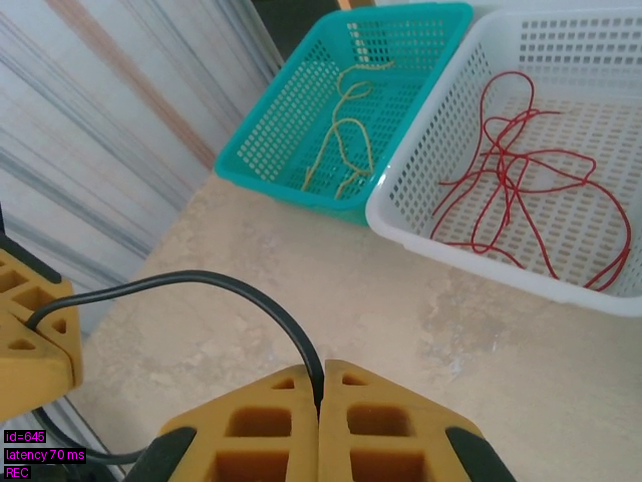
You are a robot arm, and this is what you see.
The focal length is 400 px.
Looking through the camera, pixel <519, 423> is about 35.8 centimetres away.
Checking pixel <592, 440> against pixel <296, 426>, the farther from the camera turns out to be pixel <592, 440>.
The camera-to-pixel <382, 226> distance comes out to 40.0 centimetres.
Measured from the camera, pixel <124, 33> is 63.1 centimetres away.
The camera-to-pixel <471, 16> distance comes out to 50.9 centimetres.
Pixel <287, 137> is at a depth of 64.7 centimetres.
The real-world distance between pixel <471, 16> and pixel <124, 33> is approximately 52.7 centimetres.
